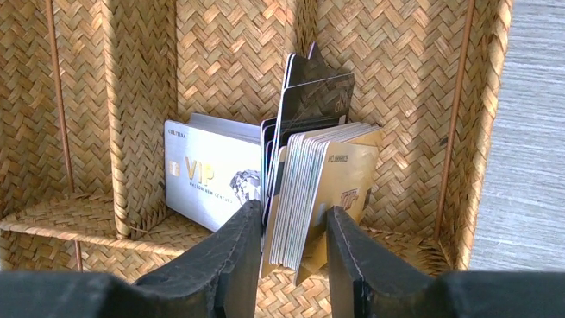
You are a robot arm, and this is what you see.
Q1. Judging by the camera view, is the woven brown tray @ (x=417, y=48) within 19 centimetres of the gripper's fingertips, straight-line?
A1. yes

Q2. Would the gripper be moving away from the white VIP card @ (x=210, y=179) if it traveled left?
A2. no

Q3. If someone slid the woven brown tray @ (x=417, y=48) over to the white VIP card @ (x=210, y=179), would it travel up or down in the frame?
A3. down

